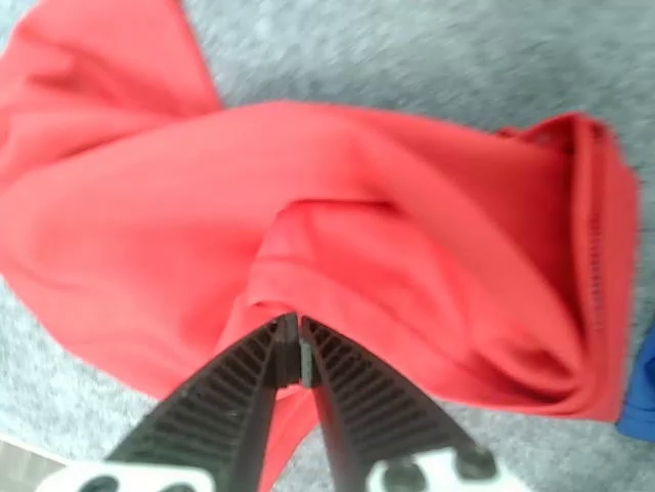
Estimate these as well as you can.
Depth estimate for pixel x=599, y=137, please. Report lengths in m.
0.155 meters
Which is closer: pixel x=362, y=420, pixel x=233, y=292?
pixel x=362, y=420
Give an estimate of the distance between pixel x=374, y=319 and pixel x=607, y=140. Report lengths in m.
0.099 meters
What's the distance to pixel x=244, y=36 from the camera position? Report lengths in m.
0.186 meters
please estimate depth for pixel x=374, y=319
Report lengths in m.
0.169 meters
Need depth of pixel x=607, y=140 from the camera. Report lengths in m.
0.154 meters
